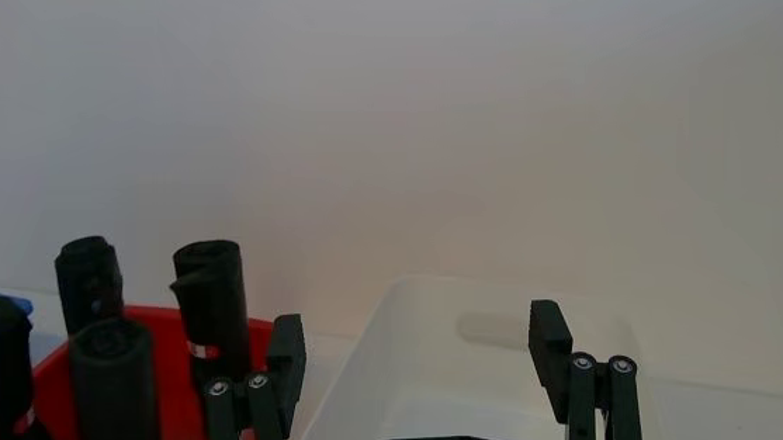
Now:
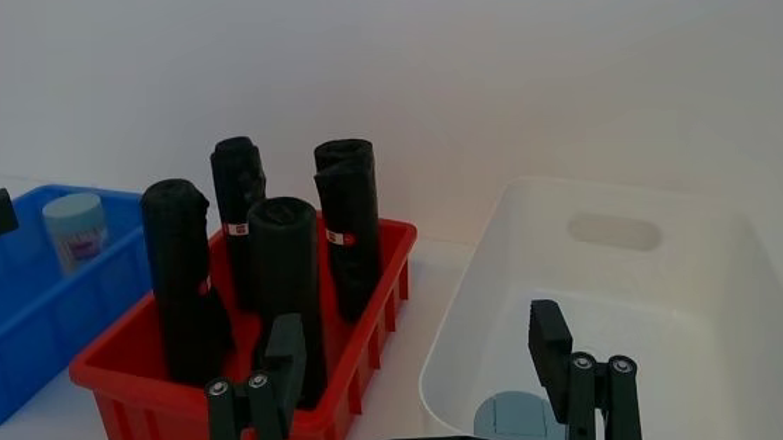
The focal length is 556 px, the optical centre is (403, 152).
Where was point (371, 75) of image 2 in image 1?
[256, 162]
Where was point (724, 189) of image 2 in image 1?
[612, 283]
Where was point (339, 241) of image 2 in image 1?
[201, 354]
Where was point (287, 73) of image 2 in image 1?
[166, 157]
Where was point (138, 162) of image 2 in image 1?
out of view
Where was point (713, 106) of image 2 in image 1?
[597, 200]
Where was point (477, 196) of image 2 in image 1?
[368, 289]
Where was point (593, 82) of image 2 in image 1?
[481, 175]
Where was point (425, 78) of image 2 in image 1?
[312, 166]
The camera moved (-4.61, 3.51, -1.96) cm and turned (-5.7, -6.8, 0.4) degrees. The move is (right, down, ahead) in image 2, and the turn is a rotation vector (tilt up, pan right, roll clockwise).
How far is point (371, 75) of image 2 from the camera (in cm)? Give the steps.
Same point in image 1: (256, 162)
Lens distortion: small
Without the rotation = (256, 162) rotated by (5.7, 6.8, -0.4) degrees = (324, 108)
Parallax in x = 324 - 371 = -47 px
Pixels from centre = 324 - 403 = -79 px
Depth = (focal length * move right - pixels from centre * move ahead) / parallax = (556 * (-4.61) - (-79) * (-1.96)) / (-47) = (-2563.16 - 154.84) / (-47) = -2718 / (-47) = 57.8 cm
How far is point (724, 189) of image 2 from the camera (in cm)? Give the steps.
Same point in image 1: (612, 283)
Lens distortion: small
Without the rotation = (612, 283) rotated by (5.7, 6.8, -0.4) degrees = (687, 229)
Parallax in y = 229 - 189 = 40 px
Pixels from centre = 229 - 152 = 77 px
Depth = (focal length * move down - pixels from centre * move ahead) / parallax = (556 * 3.51 - 77 * (-1.96)) / 40 = (1951.56 - (-150.92)) / 40 = 2102.48 / 40 = 52.6 cm
